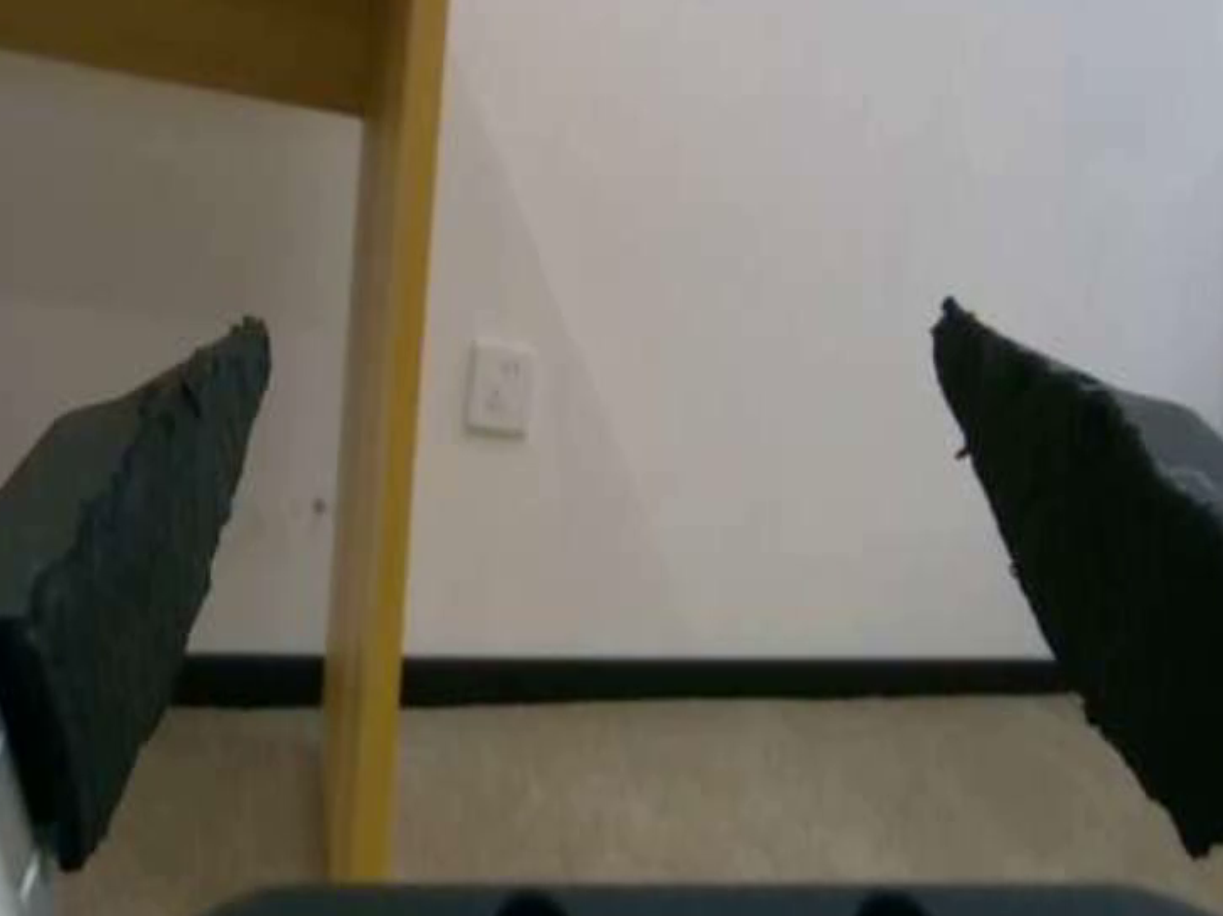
What depth would a depth sensor at the camera report for the wall socket at x=501, y=388, in centimeters?
~111.0cm

What depth would a depth sensor at the camera report for the desk leg at x=379, y=418, in centimeters?
~62.0cm

open gripper how much for the wall socket at x=501, y=388, in centimeters?
~9.1cm

